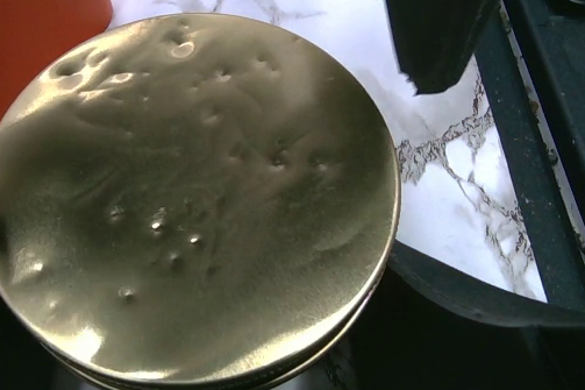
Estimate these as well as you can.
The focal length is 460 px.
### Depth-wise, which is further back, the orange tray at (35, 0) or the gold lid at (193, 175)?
the orange tray

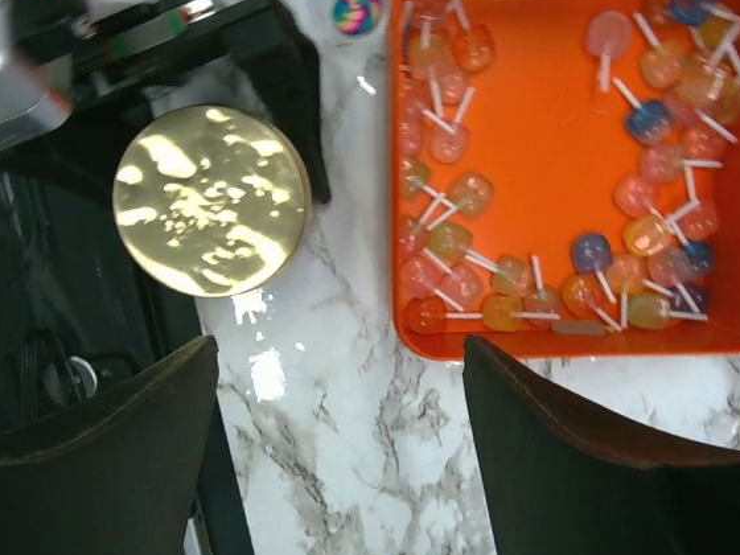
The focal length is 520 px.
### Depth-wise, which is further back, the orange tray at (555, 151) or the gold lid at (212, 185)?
the orange tray

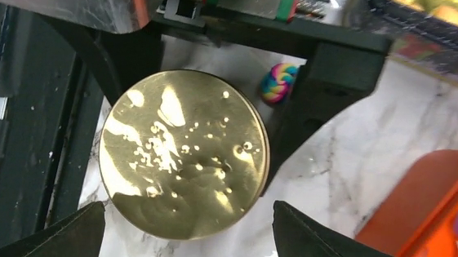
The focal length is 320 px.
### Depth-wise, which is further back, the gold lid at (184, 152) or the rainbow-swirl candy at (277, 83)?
the rainbow-swirl candy

